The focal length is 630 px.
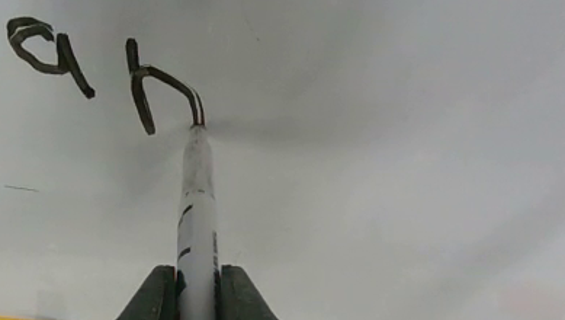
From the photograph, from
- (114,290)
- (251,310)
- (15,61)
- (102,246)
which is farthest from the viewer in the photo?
(114,290)

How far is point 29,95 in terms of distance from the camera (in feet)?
0.563

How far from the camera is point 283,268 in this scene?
0.788 feet

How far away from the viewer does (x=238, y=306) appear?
4.40 inches

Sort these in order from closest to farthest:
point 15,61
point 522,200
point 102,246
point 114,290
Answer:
point 15,61, point 522,200, point 102,246, point 114,290

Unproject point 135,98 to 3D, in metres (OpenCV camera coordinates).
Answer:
(-0.041, -0.017, 0.173)

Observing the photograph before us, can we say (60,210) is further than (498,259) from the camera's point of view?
No

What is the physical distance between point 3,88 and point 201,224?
7.2cm

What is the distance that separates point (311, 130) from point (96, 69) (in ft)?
0.206

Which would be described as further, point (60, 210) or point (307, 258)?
point (307, 258)

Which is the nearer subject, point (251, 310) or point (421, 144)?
point (251, 310)

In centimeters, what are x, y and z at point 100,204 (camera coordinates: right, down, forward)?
(-6.3, 1.5, 21.0)

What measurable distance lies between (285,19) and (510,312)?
0.563ft

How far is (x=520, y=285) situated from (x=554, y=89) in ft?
0.334

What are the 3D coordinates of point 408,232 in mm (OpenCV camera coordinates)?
(43, 25, 222)

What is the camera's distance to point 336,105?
17.7 cm

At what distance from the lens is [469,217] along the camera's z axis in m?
0.216

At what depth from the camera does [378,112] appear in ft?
0.587

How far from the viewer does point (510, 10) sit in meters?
0.155

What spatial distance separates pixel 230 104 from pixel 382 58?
0.138 feet

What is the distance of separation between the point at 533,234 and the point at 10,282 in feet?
0.664

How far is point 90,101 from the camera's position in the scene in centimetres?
17.4

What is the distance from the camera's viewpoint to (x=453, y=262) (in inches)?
9.34
